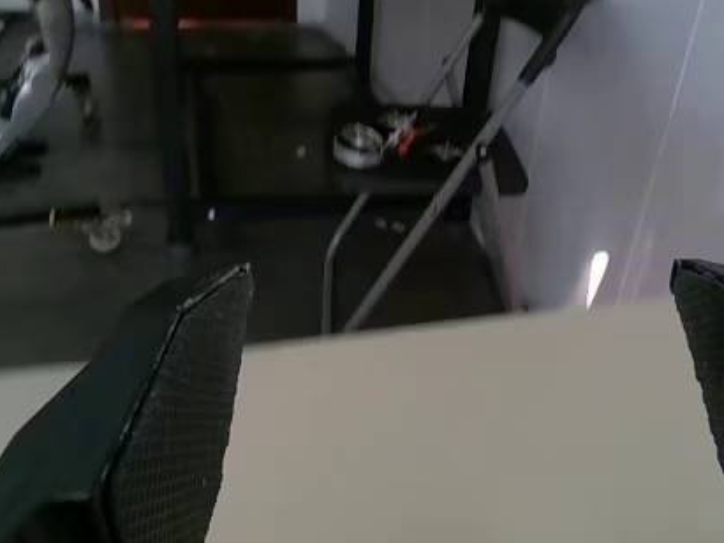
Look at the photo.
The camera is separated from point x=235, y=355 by 0.10 meters.
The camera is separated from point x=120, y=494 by 0.06 meters.
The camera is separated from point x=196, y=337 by 0.08 meters.
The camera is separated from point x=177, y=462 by 0.08 meters.
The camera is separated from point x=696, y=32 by 0.92 meters.
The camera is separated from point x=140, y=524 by 0.07 meters.
